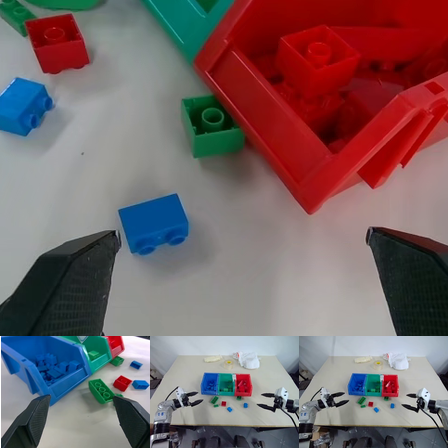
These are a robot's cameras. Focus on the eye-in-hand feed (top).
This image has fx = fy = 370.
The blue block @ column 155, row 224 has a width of 3 cm.
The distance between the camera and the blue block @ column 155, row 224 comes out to 18 cm.
